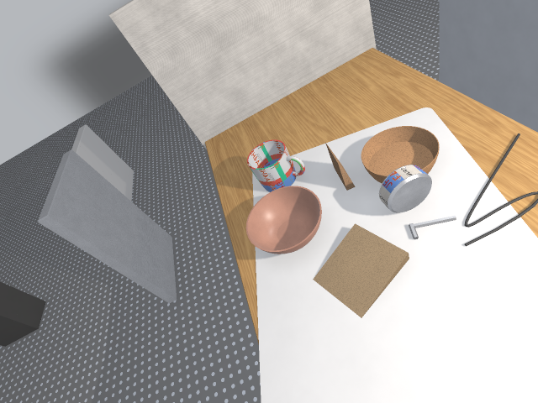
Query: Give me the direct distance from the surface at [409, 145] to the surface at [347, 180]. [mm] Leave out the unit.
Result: 158
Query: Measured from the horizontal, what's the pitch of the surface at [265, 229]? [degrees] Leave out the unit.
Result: 46
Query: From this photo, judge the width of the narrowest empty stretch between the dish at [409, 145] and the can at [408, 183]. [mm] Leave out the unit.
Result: 5
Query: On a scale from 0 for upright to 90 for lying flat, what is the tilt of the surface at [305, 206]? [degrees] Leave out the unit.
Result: 40
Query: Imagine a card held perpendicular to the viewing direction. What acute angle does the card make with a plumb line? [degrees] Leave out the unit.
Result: 44
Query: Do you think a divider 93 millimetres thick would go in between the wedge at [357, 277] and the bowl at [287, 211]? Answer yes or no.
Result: No.
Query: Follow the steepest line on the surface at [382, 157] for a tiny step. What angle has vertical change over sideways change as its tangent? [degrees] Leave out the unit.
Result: 0
